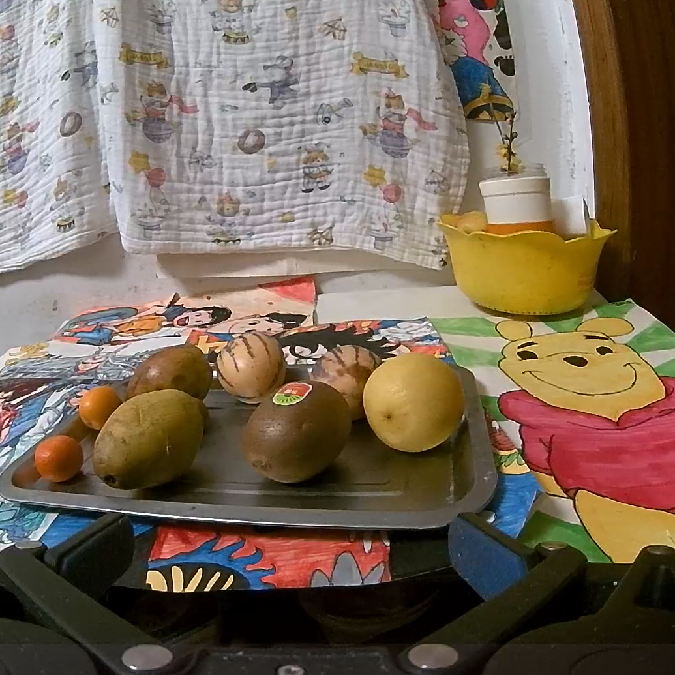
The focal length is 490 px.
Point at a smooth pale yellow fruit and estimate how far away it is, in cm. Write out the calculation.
Position in the image: (414, 395)
Edges: (366, 414), (462, 390)
Size in the image = sqrt((462 - 366)^2 + (414 - 390)^2) = 99 px
Actual size ≈ 5.5 cm
Depth = focal length * actual size / size in the image = 490 * 5.5 / 99 = 27.2 cm
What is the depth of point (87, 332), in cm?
60.8
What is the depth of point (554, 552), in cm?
8.4
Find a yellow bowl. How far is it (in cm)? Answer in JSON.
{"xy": [530, 272], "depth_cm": 43.7}
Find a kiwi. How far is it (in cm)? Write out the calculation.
Position in the image: (298, 431)
Edges: (254, 469), (340, 394)
Size in the image = sqrt((340 - 254)^2 + (469 - 394)^2) = 114 px
Actual size ≈ 5.9 cm
Depth = focal length * actual size / size in the image = 490 * 5.9 / 114 = 25.4 cm
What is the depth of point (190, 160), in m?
0.57
